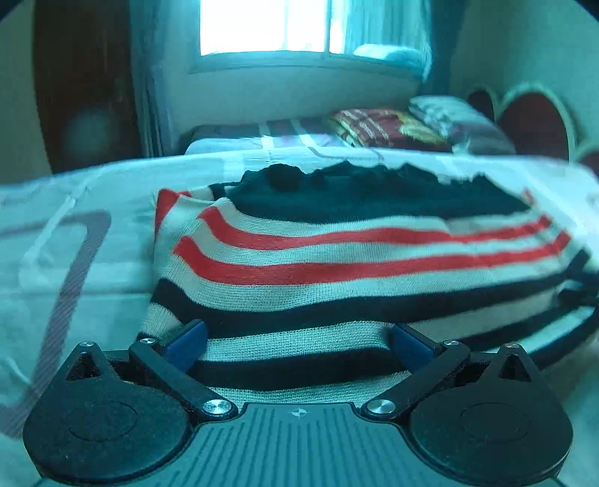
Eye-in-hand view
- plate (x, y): Not in view
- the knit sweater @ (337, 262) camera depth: 17.7 cm
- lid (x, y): No lid in view
